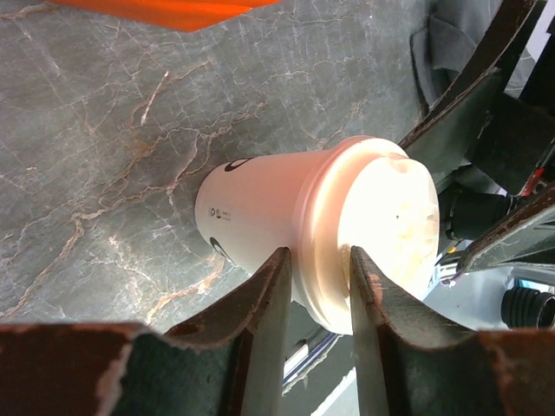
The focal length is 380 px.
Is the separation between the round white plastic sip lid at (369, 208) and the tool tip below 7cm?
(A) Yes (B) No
(A) Yes
